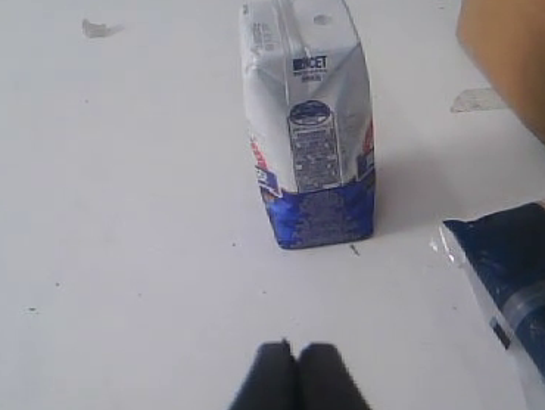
how far is the white-blue carton located at (308, 123) from pixel (295, 111) in real life
[m]
0.008 meters
Which is nearer to the camera, would you say: pixel (22, 62) or the white-blue carton located at (308, 123)?
A) the white-blue carton located at (308, 123) B) pixel (22, 62)
A
How distant is pixel (11, 283) from pixel (252, 18)?
A) 0.163 meters B) 0.114 meters
A
please estimate depth for pixel (295, 111)
A) 0.480 meters B) 0.278 meters
B
Could you tell me how far apart pixel (305, 298) and pixel (525, 278) really are?
A) 0.423 meters B) 0.089 meters C) 0.041 meters D) 0.194 meters
B
Give me the direct distance from pixel (202, 266) to pixel (22, 62).
A) 0.912 meters B) 0.466 meters C) 0.238 meters D) 0.121 meters
C
Along the viewing direction, how far away is pixel (305, 298)?
A) 0.078 meters B) 0.154 meters C) 0.307 meters
C
From this vantage point, how far off is pixel (252, 18)?
A) 0.030 meters B) 0.283 meters C) 0.064 meters D) 0.134 meters
B
